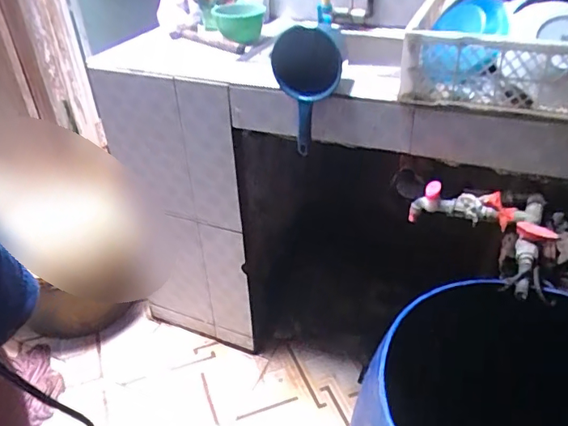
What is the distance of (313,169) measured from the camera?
1.28 metres

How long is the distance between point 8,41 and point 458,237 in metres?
1.71

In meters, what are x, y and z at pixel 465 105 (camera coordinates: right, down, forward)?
(0.321, -0.189, 0.887)

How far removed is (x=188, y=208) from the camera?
1.34m

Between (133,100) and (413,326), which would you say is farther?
(133,100)

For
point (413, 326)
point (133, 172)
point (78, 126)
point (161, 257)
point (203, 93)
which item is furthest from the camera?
point (78, 126)

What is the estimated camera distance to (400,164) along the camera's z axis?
1083 millimetres

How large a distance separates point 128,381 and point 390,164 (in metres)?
1.04

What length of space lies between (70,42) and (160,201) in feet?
2.71

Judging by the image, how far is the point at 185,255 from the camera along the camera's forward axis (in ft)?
4.83

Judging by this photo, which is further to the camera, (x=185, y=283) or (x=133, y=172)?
(x=185, y=283)

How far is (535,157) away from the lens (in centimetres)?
87.6

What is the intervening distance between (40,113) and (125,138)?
925mm

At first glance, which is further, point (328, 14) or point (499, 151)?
point (328, 14)

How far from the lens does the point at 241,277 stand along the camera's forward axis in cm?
140.0

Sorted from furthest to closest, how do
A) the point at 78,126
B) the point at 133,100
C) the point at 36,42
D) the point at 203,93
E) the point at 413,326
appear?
1. the point at 78,126
2. the point at 36,42
3. the point at 133,100
4. the point at 203,93
5. the point at 413,326

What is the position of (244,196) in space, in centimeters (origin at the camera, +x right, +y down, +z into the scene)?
(-11.3, -4.8, 144.0)

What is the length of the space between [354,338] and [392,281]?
0.33 metres

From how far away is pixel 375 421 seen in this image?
1.972ft

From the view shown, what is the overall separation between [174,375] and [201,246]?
447mm

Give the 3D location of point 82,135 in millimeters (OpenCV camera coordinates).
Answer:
(-833, -320, 2081)

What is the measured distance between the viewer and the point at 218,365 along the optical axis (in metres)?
1.57

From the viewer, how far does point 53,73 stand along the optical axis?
6.234 ft
